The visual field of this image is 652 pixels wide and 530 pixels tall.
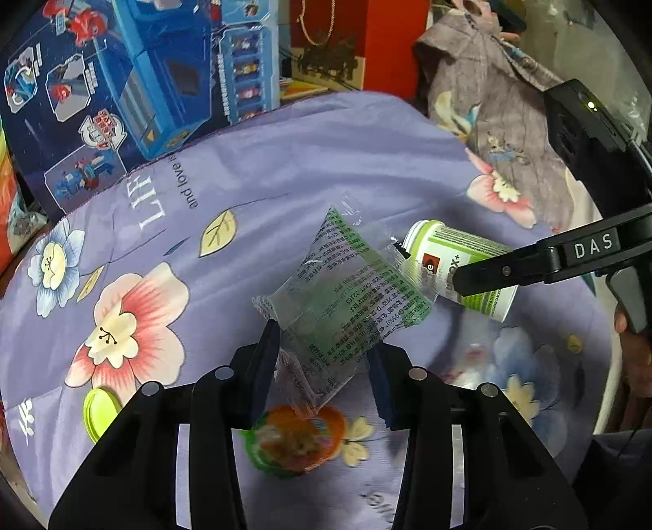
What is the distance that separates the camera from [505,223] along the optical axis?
0.884 ft

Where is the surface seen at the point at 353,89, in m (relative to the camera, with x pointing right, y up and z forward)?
(0.082, 0.401, 0.471)

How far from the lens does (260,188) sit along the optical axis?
0.277 metres

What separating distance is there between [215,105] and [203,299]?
0.267 meters

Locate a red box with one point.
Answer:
(390, 36)

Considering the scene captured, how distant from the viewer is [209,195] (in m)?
0.279

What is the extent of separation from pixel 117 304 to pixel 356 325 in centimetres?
20.7

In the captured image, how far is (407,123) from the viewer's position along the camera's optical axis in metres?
0.357

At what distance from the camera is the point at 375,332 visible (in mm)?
95

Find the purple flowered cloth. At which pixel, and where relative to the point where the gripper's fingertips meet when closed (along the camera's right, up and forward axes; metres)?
(285, 162), offset (-0.043, 0.165, 0.171)

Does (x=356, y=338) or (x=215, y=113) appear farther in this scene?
(x=215, y=113)

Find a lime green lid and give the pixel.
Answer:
[100, 412]

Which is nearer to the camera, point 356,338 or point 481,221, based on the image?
point 356,338

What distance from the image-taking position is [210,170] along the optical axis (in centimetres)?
28.2

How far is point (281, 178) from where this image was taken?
287 mm

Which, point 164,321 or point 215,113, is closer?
point 164,321

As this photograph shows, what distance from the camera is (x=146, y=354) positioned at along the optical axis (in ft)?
0.549

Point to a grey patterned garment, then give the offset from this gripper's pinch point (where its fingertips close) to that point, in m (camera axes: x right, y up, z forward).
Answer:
(501, 102), offset (0.510, 0.486, 0.312)

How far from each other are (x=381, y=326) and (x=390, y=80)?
607 millimetres

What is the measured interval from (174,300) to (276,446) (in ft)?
0.481

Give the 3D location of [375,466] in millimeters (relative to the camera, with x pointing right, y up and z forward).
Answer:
(40, -140, 129)
